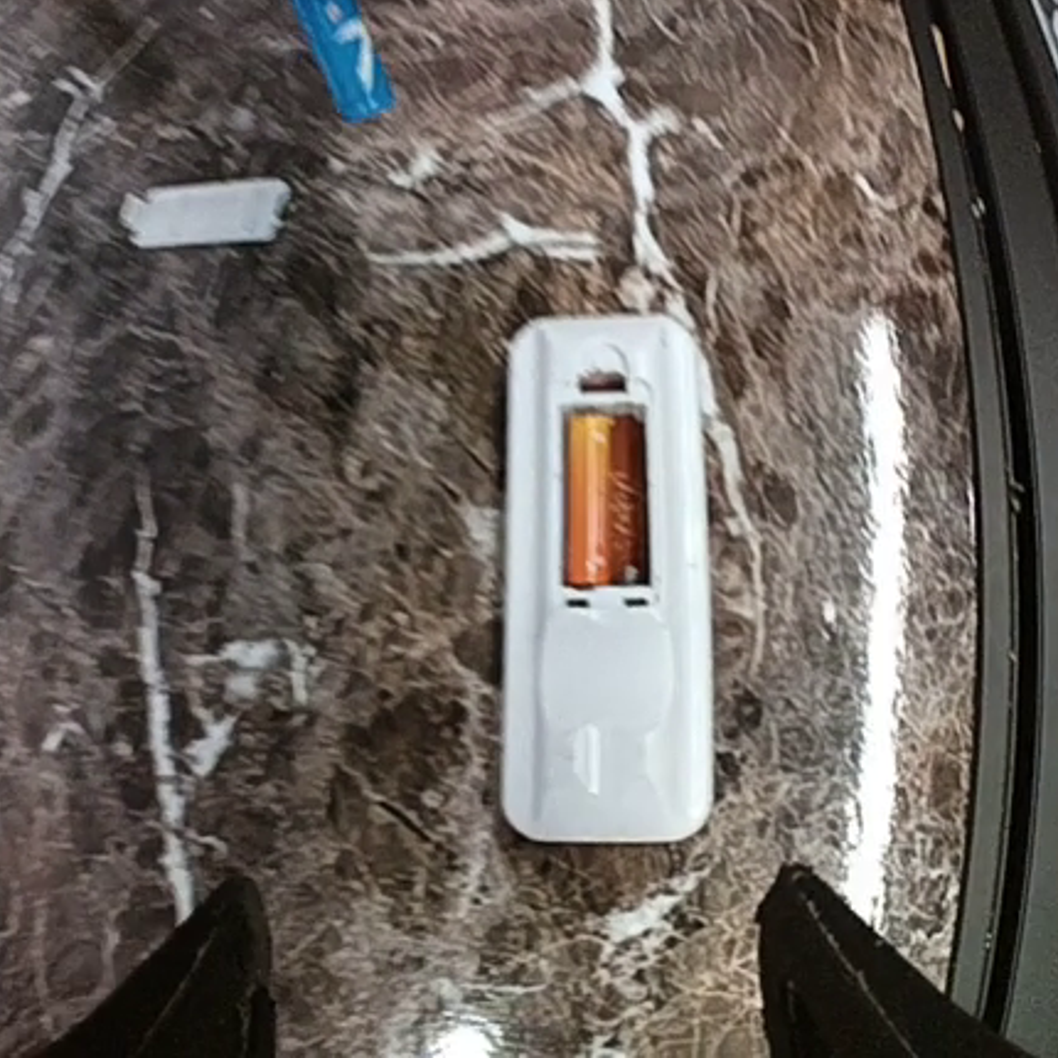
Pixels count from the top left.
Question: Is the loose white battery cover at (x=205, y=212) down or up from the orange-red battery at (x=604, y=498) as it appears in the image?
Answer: Up.

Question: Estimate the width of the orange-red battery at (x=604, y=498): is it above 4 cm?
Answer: No.

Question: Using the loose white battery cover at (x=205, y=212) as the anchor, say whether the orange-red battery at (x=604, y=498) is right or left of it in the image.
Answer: Right.

